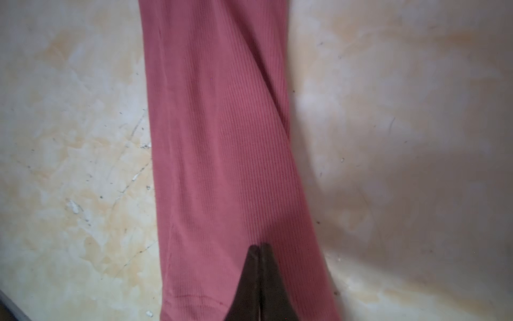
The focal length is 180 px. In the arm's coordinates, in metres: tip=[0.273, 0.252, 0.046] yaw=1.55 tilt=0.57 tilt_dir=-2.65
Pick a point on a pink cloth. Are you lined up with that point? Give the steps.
Pink cloth: at (222, 139)
Going straight down, the gripper lands at: (271, 234)
Error right in the image ≈ -0.025 m
Error up in the image ≈ 0.060 m
Image right, in the arm's axes = (cos(yaw), sin(yaw)) = (cos(1.55), sin(1.55)) = (0.021, 1.000)
Image up, in the arm's axes = (-sin(yaw), cos(yaw)) = (-1.000, 0.021)
Move = error right × image right + error up × image up = -0.025 × (0.021, 1.000) + 0.060 × (-1.000, 0.021) = (-0.061, -0.024) m
Goal = tip + move = (0.273, 0.252) + (-0.061, -0.024) = (0.212, 0.228) m
Length of the move = √((-0.061)² + (-0.024)²) = 0.066 m
Lined up (within 0.02 m)? 0.066 ≥ 0.02, so no
